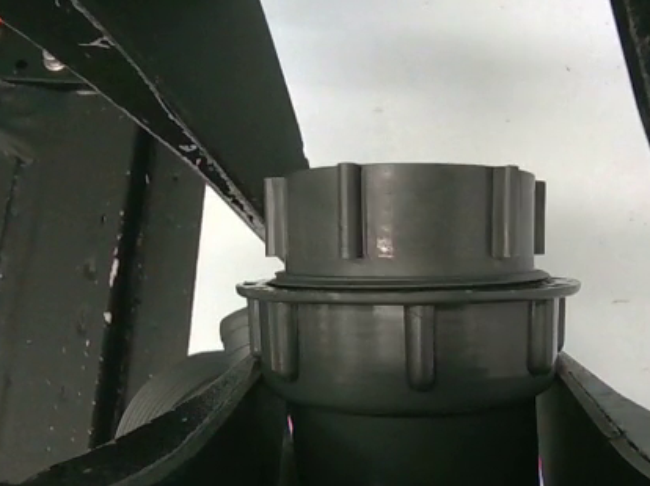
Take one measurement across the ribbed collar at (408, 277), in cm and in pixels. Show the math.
Real span ≈ 4.4 cm
Endpoints: (408, 163), (408, 413)
Span in pixels = 413 − 163 = 250 px
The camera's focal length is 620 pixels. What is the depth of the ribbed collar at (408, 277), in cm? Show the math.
Depth = focal length × real span / span in pixels = 620 × 4.4 / 250 = 10.9 cm
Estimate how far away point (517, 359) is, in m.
0.12
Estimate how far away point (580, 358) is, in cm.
33.9
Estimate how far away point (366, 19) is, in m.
0.39
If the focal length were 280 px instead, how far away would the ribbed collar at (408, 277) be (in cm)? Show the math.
Depth = focal length × real span / span in pixels = 280 × 4.4 / 250 = 4.9 cm
